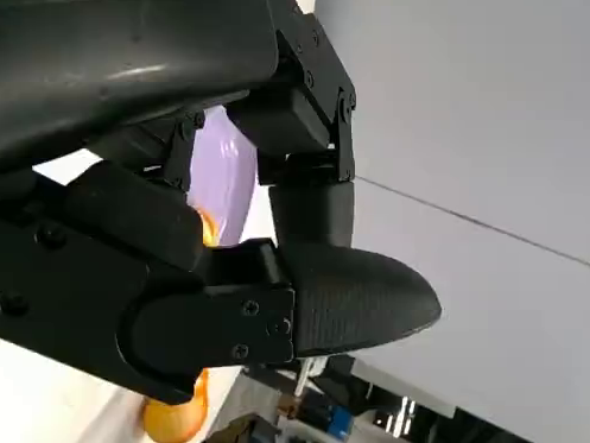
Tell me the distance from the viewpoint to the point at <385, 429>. Close to 329.2 cm.
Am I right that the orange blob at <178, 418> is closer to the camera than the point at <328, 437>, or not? yes
